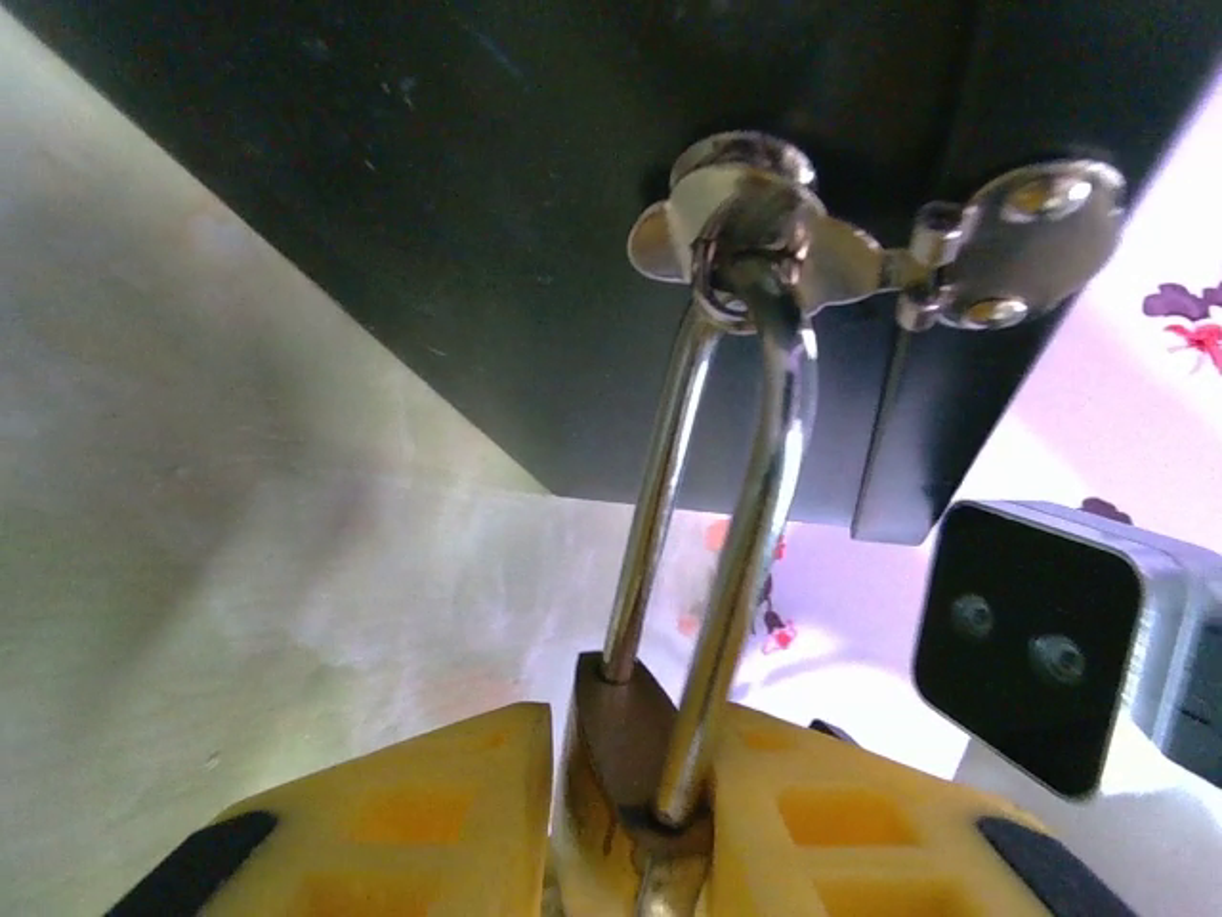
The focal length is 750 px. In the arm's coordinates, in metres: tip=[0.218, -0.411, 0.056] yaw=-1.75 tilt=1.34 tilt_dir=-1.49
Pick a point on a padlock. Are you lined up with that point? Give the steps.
Padlock: pixel (613, 734)
Where the gripper would land if lowered straight down: (333, 648)
Offset right in the image ≈ -0.015 m, ignoring height (the point only appears right of the landing spot because of the viewpoint)
Offset up in the image ≈ 0.004 m
Image right, in the arm's axes = (cos(yaw), sin(yaw)) = (cos(-1.75), sin(-1.75)) = (-0.178, -0.984)
Image up, in the arm's axes = (-sin(yaw), cos(yaw)) = (0.984, -0.178)
Move = offset right * image right + offset up * image up = -0.015 * (-0.178, -0.984) + 0.004 * (0.984, -0.178) = (0.007, 0.014) m
Goal = tip + move = (0.218, -0.411) + (0.007, 0.014) = (0.225, -0.397) m
Length of the move = sqrt(0.007^2 + 0.014^2) = 0.016 m
Lined up (within 0.02 m)? 0.016 < 0.02, so yes
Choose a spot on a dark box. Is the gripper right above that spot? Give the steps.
Dark box: pixel (478, 191)
Where the gripper would land if lowered straight down: (333, 648)
Offset right in the image ≈ -0.019 m, ignoring height (the point only appears right of the landing spot because of the viewpoint)
Offset up in the image ≈ 0.059 m
Image right, in the arm's axes = (cos(yaw), sin(yaw)) = (cos(-1.75), sin(-1.75)) = (-0.178, -0.984)
Image up, in the arm's axes = (-sin(yaw), cos(yaw)) = (0.984, -0.178)
Move = offset right * image right + offset up * image up = -0.019 * (-0.178, -0.984) + 0.059 * (0.984, -0.178) = (0.061, 0.008) m
Goal = tip + move = (0.218, -0.411) + (0.061, 0.008) = (0.279, -0.403) m
Length of the move = sqrt(0.061^2 + 0.008^2) = 0.062 m
Lined up (within 0.02 m)? 0.062 >= 0.02, so no
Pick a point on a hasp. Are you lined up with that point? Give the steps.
Hasp: pixel (848, 258)
Where the gripper would land if lowered straight down: (333, 648)
Offset right in the image ≈ -0.022 m, ignoring height (the point only appears right of the landing spot because of the viewpoint)
Offset up in the image ≈ 0.053 m
Image right, in the arm's axes = (cos(yaw), sin(yaw)) = (cos(-1.75), sin(-1.75)) = (-0.178, -0.984)
Image up, in the arm's axes = (-sin(yaw), cos(yaw)) = (0.984, -0.178)
Move = offset right * image right + offset up * image up = -0.022 * (-0.178, -0.984) + 0.053 * (0.984, -0.178) = (0.056, 0.012) m
Goal = tip + move = (0.218, -0.411) + (0.056, 0.012) = (0.274, -0.399) m
Length of the move = sqrt(0.056^2 + 0.012^2) = 0.057 m
Lined up (within 0.02 m)? 0.057 >= 0.02, so no
